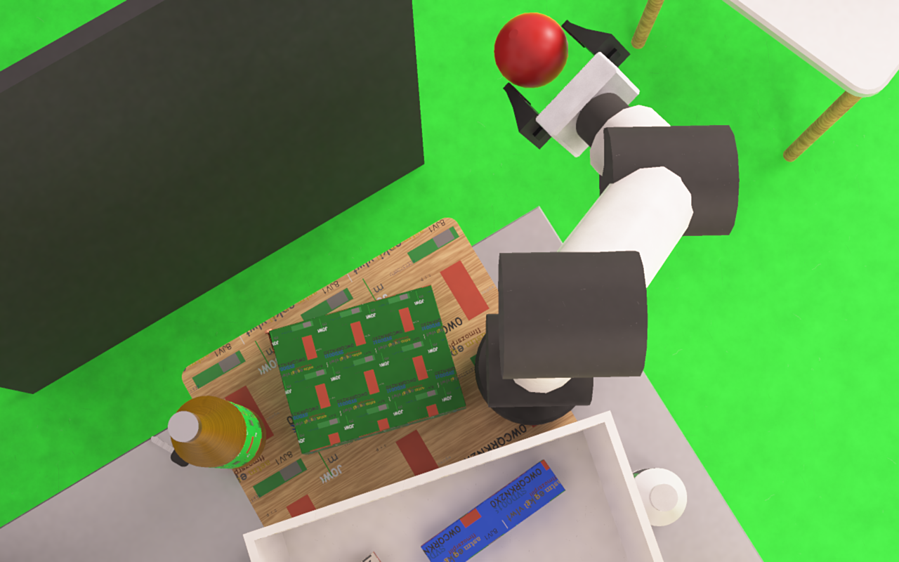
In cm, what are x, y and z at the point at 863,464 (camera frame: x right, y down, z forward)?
(79.6, 35.3, 241.4)

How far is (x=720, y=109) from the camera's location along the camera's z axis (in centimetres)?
252.6

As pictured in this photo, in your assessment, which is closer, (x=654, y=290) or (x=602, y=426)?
(x=602, y=426)

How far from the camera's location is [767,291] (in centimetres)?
246.7

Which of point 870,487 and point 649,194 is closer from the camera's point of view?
point 649,194

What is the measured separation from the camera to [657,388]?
243.7cm

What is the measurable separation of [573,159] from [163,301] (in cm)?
84.8

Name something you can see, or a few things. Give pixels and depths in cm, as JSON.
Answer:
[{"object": "bottle", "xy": [661, 495], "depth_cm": 138.2}]

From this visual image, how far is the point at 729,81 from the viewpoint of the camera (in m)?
2.535

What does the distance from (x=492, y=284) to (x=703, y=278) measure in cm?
102.1

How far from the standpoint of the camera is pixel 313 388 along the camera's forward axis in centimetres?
147.2

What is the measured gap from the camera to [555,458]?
151.6cm

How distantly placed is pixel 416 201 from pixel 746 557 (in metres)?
1.185

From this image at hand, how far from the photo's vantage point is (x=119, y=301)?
2.180m

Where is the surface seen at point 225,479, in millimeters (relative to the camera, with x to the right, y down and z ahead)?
(-270, 239, 1515)

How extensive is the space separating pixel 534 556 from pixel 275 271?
3.697ft

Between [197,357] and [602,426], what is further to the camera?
[197,357]

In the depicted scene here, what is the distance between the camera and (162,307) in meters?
2.383
